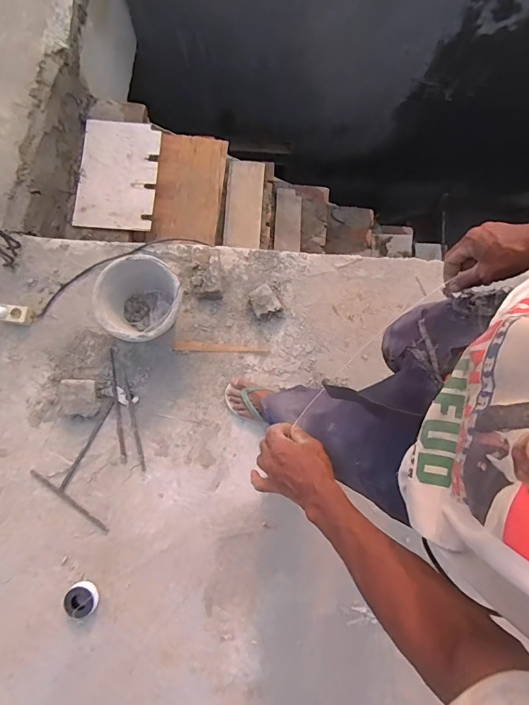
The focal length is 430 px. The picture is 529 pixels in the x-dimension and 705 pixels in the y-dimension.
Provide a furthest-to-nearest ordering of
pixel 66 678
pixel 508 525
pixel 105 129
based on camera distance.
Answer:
pixel 105 129 → pixel 66 678 → pixel 508 525

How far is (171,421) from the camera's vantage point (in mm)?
1348

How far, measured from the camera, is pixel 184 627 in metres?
1.246

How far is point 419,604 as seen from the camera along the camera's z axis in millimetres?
391

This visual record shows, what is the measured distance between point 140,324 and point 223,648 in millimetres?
982

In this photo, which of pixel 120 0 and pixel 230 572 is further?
pixel 120 0

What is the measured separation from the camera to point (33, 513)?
1.276m

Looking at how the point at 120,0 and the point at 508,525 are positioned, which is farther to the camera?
the point at 120,0

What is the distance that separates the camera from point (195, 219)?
5.987 ft

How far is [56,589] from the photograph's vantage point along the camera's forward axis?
1246 mm

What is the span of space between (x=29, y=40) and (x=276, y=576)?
2.195 metres

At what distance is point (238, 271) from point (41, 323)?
2.158 ft

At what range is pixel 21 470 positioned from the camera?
130.1 centimetres

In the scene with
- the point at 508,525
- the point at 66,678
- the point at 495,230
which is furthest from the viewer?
the point at 66,678

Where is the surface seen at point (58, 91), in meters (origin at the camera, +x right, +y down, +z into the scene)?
(-0.757, -0.960, 1.570)

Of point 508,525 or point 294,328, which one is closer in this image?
point 508,525

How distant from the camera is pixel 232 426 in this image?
133.7 cm

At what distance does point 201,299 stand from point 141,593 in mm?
897

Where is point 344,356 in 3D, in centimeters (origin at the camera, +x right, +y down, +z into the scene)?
(25.5, 1.2, 138.9)

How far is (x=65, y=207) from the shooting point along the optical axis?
64.92 inches

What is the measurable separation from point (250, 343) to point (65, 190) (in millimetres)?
969

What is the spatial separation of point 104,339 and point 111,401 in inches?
7.87

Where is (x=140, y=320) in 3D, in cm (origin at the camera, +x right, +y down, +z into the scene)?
(-39.6, -10.3, 137.9)
